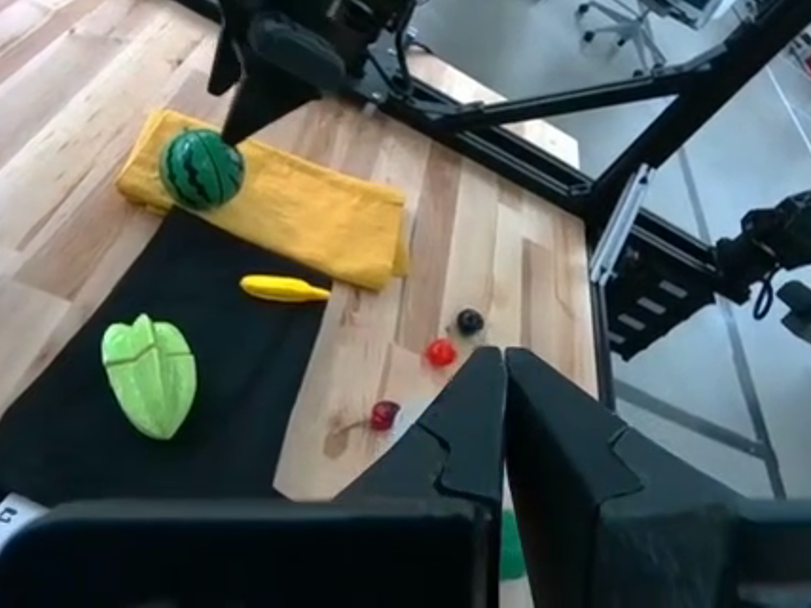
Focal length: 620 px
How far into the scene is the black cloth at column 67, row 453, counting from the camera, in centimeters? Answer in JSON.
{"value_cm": 34.4}
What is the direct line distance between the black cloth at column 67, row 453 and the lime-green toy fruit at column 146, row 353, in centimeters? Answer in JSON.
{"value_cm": 6.8}
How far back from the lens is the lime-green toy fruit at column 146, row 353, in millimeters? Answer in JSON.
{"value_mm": 367}
